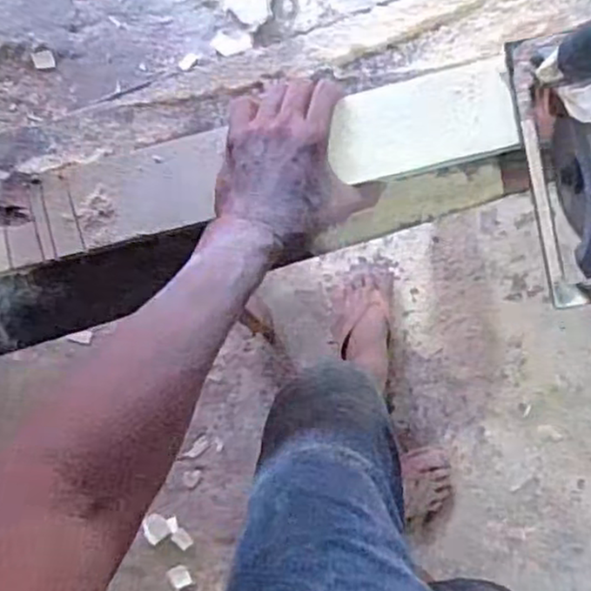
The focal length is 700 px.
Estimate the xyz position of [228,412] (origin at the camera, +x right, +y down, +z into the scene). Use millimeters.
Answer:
(-131, 228, 1377)

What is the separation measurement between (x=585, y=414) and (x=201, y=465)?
0.742 metres

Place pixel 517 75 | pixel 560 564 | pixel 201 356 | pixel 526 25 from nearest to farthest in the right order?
pixel 201 356
pixel 517 75
pixel 526 25
pixel 560 564

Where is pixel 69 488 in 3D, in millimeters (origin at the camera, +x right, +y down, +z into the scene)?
(-109, 93, 341)

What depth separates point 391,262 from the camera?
134.4cm

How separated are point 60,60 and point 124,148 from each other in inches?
31.53

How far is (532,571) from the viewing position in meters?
1.336

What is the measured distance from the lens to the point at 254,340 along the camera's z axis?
4.369 feet

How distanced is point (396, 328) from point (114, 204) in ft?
2.715

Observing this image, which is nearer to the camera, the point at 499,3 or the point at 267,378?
the point at 499,3

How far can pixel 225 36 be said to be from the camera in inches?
52.53

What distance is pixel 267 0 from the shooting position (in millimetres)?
1312

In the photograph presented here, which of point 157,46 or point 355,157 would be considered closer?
point 355,157

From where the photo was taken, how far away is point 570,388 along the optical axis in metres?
1.310

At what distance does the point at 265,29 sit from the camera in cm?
132.2

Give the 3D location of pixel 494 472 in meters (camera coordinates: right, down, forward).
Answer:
(0.382, 0.337, 1.343)

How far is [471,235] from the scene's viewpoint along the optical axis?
1.325 meters

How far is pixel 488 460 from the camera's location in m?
1.343

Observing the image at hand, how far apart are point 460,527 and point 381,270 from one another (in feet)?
1.680

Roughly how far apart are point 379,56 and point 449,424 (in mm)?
861

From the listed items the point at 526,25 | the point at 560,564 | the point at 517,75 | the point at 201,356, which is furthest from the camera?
the point at 560,564

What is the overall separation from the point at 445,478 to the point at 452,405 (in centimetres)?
13.9
